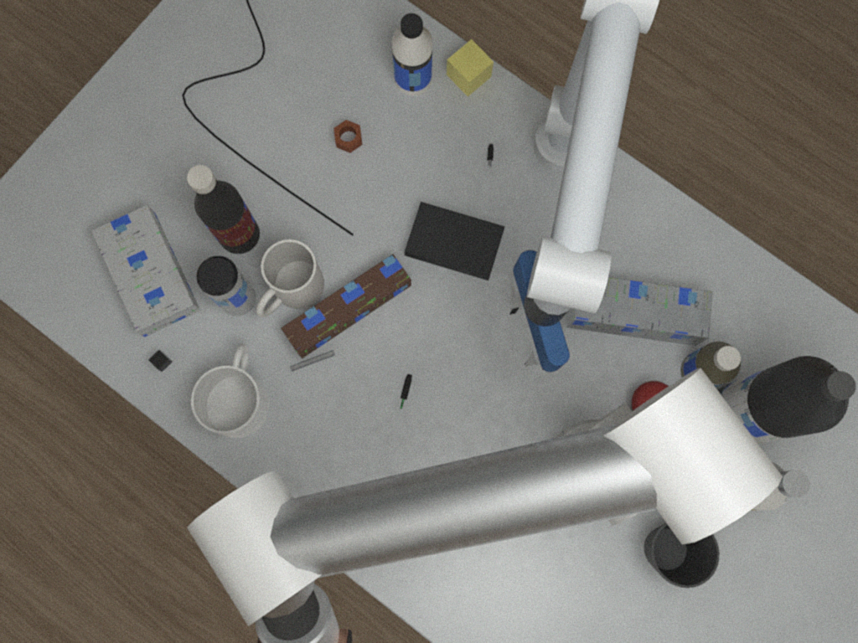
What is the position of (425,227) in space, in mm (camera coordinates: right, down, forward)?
(-5, -133, 1277)

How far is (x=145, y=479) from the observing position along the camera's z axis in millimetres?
1926

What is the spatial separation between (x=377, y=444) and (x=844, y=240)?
4.376 feet

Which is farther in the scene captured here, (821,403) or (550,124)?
(550,124)

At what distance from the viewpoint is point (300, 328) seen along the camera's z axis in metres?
1.228

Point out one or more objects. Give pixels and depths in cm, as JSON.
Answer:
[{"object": "mug", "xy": [290, 275], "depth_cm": 128.0}]

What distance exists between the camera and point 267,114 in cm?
133.2

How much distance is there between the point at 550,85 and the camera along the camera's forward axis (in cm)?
210.9

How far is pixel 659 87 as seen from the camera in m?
2.110

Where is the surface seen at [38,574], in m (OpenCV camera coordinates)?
(-0.814, 0.529, 1.886)

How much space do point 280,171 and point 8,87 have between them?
1142 mm

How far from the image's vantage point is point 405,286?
4.138 feet

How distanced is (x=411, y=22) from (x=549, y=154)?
0.267m

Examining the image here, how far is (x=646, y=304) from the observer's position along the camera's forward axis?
47.81 inches

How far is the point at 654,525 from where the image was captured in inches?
47.96

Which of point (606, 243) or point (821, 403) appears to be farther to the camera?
point (606, 243)

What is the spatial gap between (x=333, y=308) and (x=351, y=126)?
10.86 inches

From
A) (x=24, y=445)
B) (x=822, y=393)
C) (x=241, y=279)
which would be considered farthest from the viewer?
(x=24, y=445)
